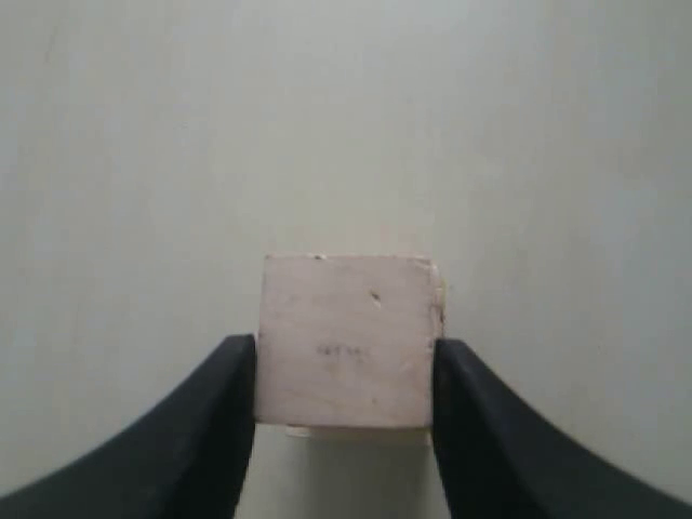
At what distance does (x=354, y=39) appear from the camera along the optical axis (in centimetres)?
40.2

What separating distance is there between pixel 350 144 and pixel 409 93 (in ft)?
0.189

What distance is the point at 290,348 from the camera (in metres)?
0.120

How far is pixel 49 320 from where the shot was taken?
36.6cm

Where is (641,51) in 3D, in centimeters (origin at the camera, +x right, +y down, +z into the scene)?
(21.3, -13.2, 38.6)

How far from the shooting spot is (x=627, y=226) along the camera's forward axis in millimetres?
357

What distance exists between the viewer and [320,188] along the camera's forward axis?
376 millimetres

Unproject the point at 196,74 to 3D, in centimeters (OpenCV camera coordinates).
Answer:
(-11.1, -12.1, 40.3)

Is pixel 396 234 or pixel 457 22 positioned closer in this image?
pixel 396 234

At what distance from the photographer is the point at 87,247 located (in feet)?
1.234

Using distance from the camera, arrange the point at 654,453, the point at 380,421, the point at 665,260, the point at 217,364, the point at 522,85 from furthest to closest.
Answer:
the point at 522,85 > the point at 665,260 > the point at 654,453 > the point at 217,364 > the point at 380,421

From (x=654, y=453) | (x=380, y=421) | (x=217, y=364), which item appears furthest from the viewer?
(x=654, y=453)

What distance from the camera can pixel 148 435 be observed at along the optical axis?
8.0 cm

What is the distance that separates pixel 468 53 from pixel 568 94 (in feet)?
0.251

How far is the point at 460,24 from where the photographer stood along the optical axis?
1.311ft

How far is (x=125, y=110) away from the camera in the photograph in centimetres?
39.9

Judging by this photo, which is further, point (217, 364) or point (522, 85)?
point (522, 85)

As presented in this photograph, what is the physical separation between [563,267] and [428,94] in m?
0.153

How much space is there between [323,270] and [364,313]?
0.014 meters

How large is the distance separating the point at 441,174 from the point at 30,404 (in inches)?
12.41

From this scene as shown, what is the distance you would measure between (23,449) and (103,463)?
0.343 m

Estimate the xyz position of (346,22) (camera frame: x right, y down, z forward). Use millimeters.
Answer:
(2, -161, 405)

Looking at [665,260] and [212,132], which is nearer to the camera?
[665,260]
